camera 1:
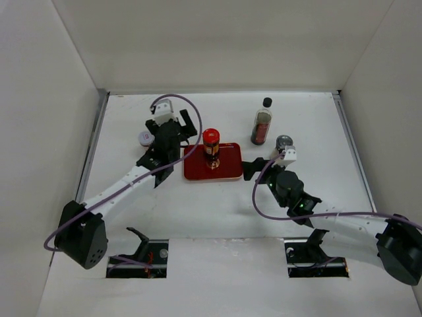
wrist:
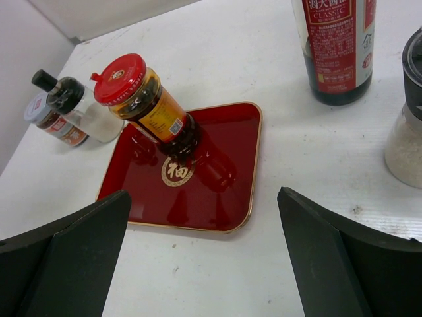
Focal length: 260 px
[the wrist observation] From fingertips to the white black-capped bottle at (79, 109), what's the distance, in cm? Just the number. 33
